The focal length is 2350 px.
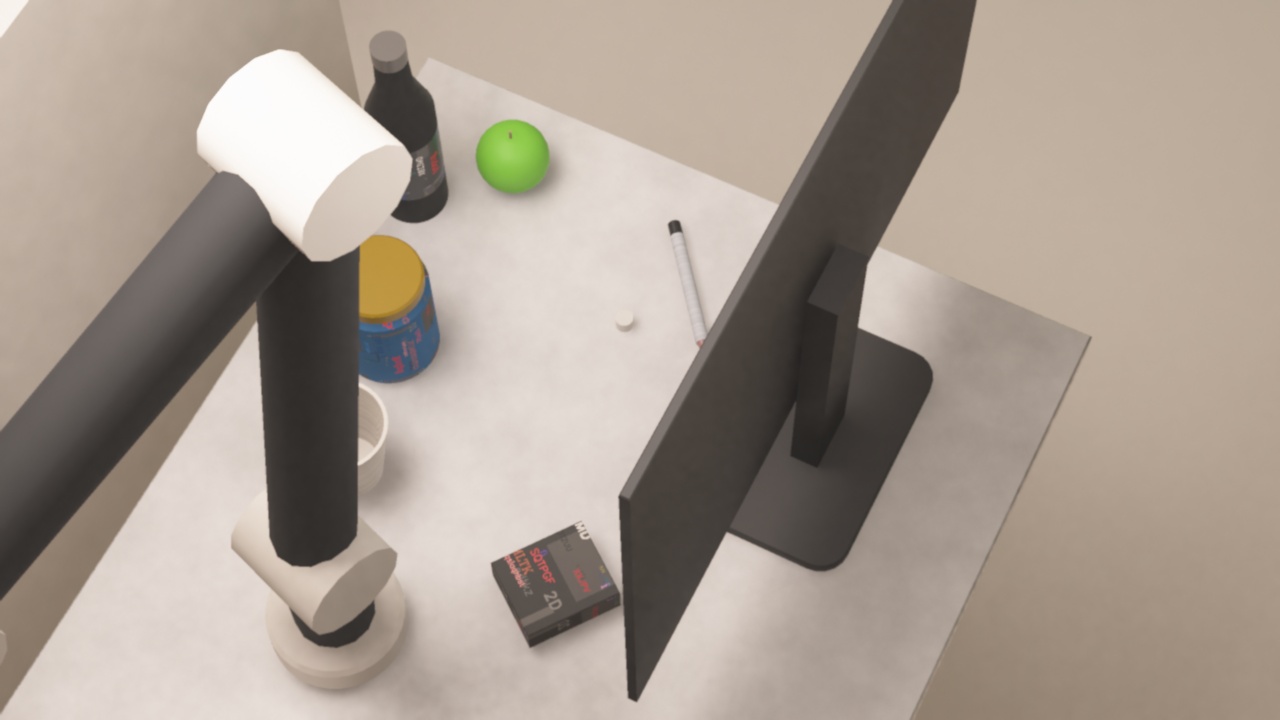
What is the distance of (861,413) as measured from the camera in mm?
1986

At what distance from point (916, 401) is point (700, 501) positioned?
382mm

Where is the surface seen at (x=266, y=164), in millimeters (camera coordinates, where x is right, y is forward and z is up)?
(-213, 1341, 111)

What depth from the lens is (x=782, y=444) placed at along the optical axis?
77.69 inches

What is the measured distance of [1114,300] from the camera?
2.881 meters

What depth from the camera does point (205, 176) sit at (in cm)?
207.1

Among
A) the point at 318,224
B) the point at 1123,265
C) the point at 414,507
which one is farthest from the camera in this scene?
the point at 1123,265

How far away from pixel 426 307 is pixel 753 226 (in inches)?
12.54

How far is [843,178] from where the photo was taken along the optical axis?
166.5 centimetres

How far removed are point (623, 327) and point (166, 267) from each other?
0.707m

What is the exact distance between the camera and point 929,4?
5.571ft

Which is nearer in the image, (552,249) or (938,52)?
(938,52)

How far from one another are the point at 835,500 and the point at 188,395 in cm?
66.3

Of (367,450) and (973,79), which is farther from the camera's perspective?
(973,79)

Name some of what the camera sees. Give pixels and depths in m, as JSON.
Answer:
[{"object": "bottle", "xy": [408, 125], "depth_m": 1.956}, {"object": "marker", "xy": [687, 281], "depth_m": 2.043}]

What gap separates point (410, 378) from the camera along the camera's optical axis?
2.009 metres

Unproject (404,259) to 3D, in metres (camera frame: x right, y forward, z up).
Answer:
(-0.193, 1.931, 0.082)

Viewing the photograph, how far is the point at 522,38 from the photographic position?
120.73 inches
